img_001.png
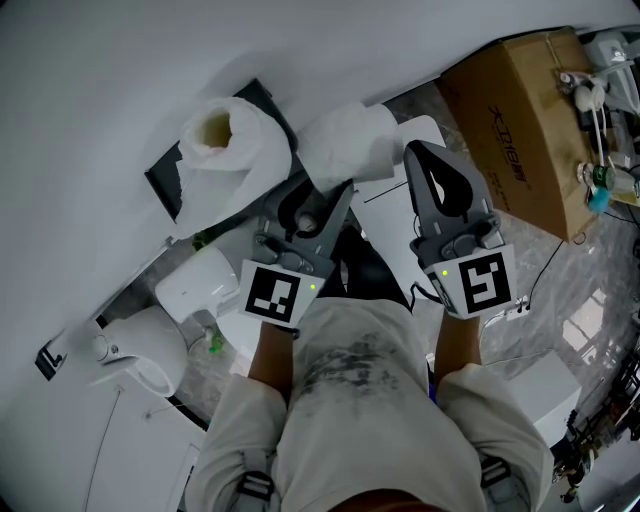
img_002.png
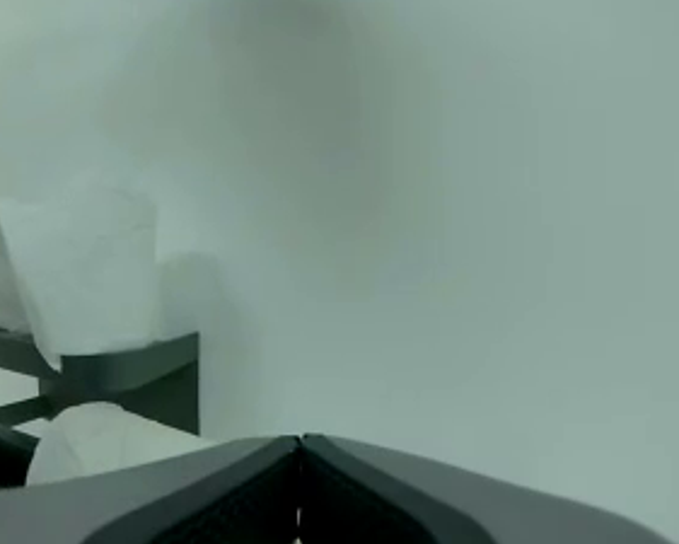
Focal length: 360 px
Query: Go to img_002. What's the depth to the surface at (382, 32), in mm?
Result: The camera is 256 millimeters from the surface at (382, 32).
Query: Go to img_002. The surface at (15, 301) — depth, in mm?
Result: The surface at (15, 301) sits about 193 millimeters away.
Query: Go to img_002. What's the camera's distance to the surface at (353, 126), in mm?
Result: 256 millimeters or so.
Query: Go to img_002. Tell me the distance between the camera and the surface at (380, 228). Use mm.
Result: 253 millimeters, roughly.
